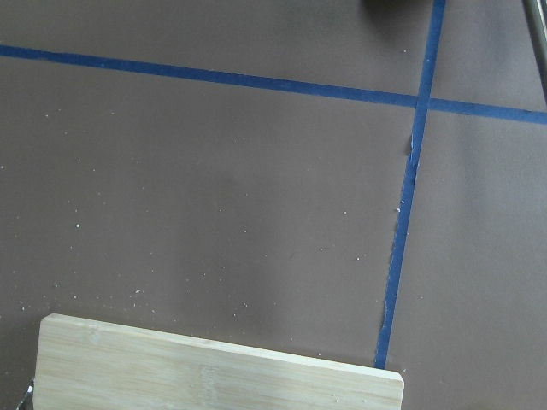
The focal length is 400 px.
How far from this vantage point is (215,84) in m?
0.355

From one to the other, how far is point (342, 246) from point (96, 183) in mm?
235

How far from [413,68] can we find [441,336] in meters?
0.238

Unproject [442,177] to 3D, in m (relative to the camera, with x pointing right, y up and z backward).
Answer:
(0.146, 0.023, -0.345)

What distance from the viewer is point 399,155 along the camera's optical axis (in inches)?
13.64

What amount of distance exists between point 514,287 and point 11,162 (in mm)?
474

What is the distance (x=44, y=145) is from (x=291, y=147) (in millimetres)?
233

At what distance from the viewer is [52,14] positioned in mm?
363

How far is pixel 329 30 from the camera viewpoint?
345 mm

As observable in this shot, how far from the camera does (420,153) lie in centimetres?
34.5

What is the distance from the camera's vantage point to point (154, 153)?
363mm

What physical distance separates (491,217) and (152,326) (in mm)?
322

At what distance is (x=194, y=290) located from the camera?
0.368 metres

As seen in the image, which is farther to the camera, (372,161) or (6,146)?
(6,146)

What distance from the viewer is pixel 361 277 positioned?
0.355 m

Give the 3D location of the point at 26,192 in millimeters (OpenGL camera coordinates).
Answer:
(-235, 11, -375)

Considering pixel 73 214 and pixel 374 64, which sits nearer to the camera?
pixel 374 64

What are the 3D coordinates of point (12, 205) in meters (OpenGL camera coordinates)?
(-0.250, -0.002, -0.376)

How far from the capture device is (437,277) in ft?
1.149

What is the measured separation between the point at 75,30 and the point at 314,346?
0.363 meters
